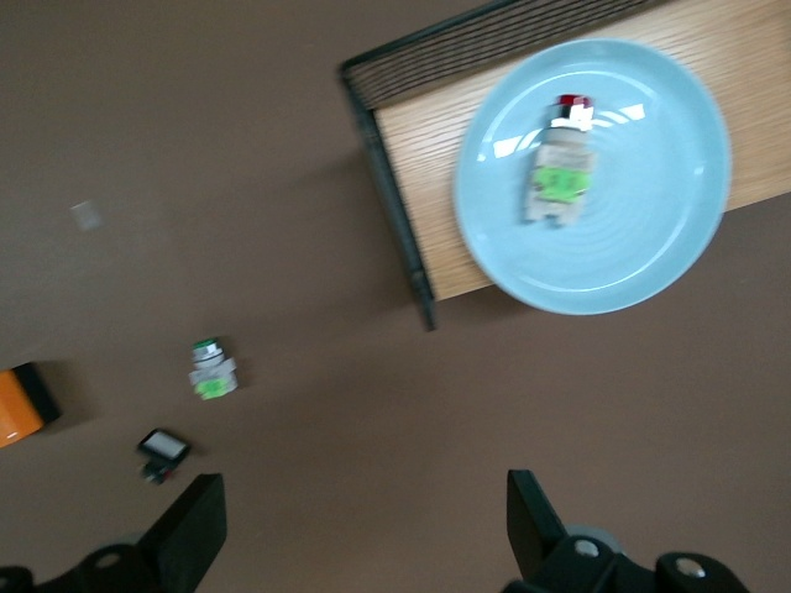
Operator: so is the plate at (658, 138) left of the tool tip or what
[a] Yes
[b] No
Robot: [b] No
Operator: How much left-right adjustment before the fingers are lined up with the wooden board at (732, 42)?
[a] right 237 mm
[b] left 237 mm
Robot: [a] right 237 mm
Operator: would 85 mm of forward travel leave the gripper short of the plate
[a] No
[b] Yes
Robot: [b] Yes
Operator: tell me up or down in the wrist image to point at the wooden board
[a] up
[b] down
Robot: [a] up
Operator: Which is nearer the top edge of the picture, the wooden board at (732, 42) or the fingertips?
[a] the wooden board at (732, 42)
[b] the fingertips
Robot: [a] the wooden board at (732, 42)
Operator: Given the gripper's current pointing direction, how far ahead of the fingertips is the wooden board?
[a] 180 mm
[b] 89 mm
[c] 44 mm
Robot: [a] 180 mm
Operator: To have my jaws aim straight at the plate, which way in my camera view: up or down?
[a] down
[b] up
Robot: [b] up
